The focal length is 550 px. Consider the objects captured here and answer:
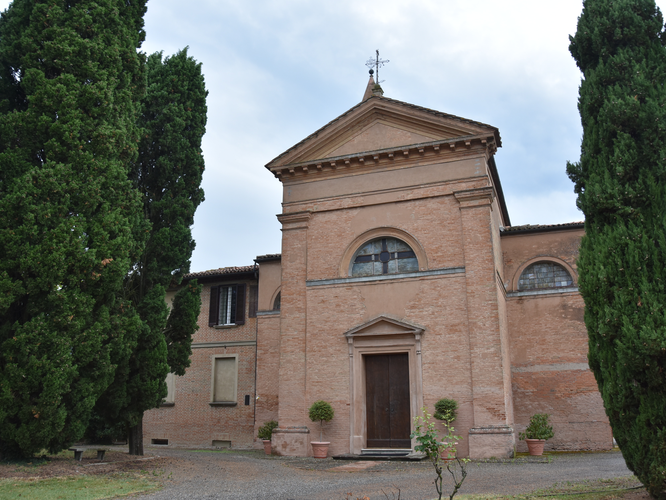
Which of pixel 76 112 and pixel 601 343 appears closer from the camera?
pixel 601 343

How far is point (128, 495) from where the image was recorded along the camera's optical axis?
8.20 m

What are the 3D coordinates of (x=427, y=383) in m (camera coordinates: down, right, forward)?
(3.37, 2.37, 13.89)

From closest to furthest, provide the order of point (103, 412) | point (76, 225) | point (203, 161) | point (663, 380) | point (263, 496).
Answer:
point (663, 380), point (263, 496), point (76, 225), point (103, 412), point (203, 161)

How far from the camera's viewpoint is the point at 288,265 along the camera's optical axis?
16.0 metres

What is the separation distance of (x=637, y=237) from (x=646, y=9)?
12.6ft

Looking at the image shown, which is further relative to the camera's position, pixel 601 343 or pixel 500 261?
pixel 500 261

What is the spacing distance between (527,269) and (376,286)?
549 centimetres

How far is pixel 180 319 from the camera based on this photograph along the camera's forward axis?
13930mm

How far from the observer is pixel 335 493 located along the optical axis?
335 inches

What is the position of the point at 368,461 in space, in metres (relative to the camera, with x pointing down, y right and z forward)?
(5.01, 0.85, 13.11)

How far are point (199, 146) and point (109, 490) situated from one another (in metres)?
8.96

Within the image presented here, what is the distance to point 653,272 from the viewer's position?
684cm

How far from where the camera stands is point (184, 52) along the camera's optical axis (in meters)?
15.2

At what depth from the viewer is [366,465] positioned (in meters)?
12.1

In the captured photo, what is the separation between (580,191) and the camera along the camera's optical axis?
836 centimetres

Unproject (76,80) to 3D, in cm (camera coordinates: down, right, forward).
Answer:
(-336, -511, 1106)

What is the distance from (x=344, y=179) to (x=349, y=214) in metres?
1.09

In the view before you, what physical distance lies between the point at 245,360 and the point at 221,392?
1533 mm

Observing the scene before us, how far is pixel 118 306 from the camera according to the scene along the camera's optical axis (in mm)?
11776

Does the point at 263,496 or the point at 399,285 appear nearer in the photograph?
the point at 263,496

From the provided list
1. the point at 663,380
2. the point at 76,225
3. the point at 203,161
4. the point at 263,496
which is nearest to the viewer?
the point at 663,380

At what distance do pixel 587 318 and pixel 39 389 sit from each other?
29.3ft
